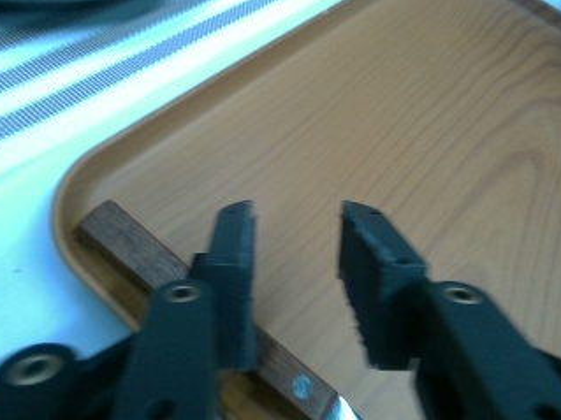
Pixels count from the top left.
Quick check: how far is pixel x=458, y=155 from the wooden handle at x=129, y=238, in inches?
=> 6.6 inches
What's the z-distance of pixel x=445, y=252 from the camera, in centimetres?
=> 16.9 centimetres
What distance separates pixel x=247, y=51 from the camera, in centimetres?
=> 21.0 centimetres
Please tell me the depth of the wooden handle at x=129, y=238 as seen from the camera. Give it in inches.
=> 5.0 inches
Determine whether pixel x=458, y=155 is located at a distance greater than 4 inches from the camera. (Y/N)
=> Y
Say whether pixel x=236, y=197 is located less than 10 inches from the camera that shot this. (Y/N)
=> Y
